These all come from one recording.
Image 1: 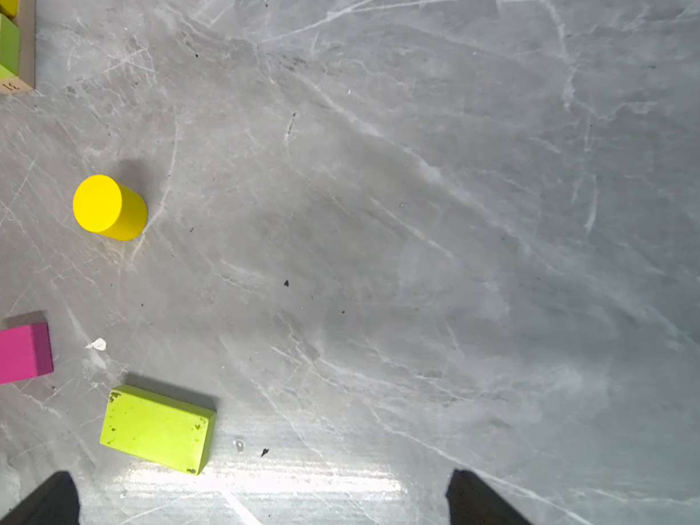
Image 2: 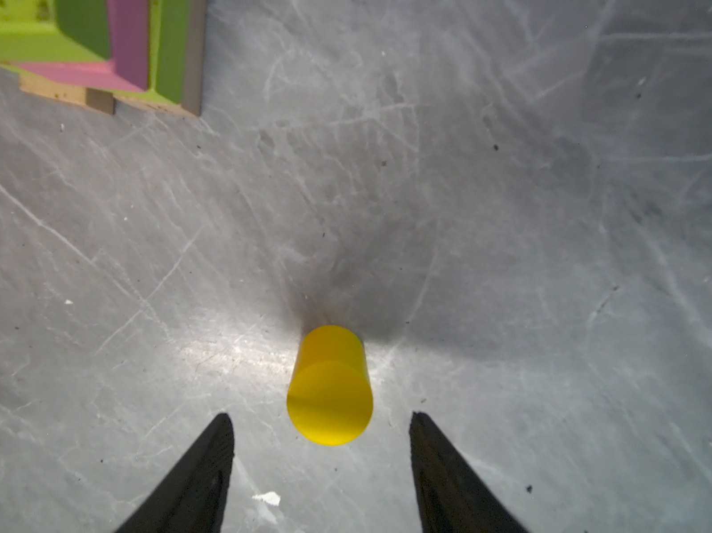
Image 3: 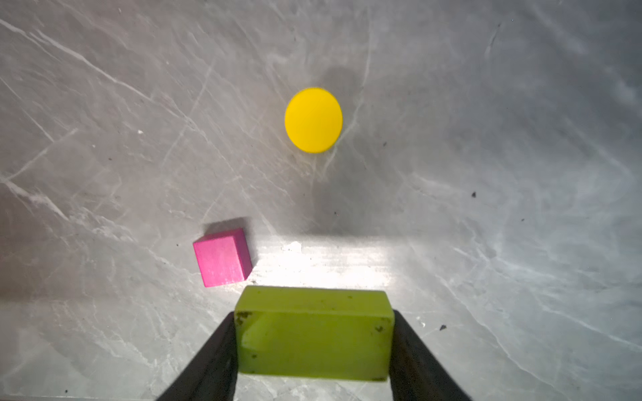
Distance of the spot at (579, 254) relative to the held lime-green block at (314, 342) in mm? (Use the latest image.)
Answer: Roughly 182 millimetres.
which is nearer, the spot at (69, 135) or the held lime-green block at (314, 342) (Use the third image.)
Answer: The held lime-green block at (314, 342).
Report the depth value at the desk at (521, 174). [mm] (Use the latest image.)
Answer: Roughly 141 millimetres.
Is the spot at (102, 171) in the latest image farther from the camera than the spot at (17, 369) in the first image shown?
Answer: No.
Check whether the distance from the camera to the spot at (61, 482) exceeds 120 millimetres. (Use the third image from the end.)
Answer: No.
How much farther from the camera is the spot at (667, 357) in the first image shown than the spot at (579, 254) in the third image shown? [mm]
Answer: 79 millimetres.
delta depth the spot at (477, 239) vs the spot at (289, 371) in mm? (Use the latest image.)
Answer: Roughly 60 millimetres.
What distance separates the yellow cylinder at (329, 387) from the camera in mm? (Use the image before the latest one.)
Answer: Roughly 102 millimetres.
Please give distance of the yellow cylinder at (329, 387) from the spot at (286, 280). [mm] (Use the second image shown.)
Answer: Roughly 45 millimetres.
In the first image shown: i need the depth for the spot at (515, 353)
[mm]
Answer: Roughly 220 millimetres.
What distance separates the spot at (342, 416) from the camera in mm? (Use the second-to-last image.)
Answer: Roughly 104 millimetres.
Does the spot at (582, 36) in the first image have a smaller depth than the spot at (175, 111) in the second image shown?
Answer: No.
